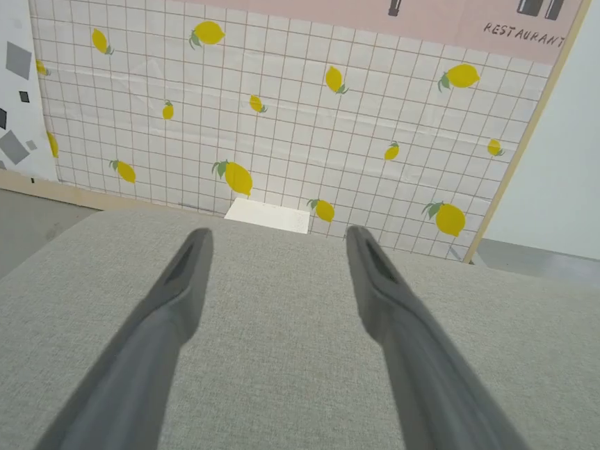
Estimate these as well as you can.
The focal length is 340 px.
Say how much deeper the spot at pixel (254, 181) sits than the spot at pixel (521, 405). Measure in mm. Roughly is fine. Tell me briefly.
676 mm.
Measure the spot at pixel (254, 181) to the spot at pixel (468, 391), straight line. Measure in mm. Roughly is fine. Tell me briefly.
918 mm
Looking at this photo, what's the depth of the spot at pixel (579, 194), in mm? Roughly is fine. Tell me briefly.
Around 1090 mm.
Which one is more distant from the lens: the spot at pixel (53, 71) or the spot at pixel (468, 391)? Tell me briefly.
The spot at pixel (53, 71) sits farther back.
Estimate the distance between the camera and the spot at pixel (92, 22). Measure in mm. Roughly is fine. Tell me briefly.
Estimated at 766 mm.
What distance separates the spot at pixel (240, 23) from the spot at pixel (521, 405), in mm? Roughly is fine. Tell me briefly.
About 835 mm, straight-line.
